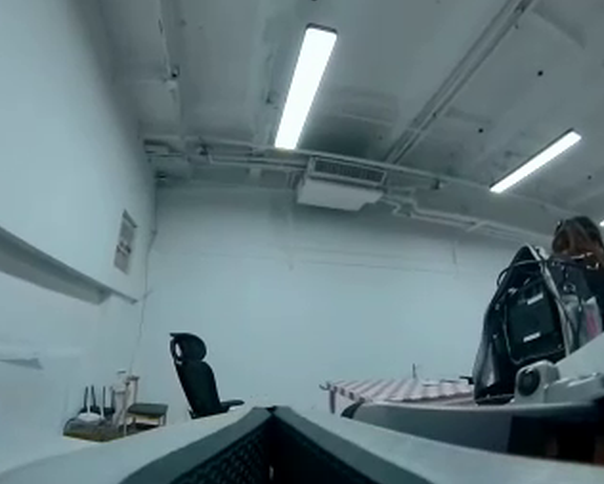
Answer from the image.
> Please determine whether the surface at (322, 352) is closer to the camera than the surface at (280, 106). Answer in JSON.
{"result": false}
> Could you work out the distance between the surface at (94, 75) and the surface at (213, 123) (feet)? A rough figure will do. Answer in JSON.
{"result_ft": 5}
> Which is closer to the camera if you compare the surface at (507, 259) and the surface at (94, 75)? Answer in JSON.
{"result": "surface at (94, 75)"}
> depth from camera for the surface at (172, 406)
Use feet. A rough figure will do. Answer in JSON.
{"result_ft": 9}
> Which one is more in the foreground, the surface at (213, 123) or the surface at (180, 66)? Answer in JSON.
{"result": "surface at (180, 66)"}
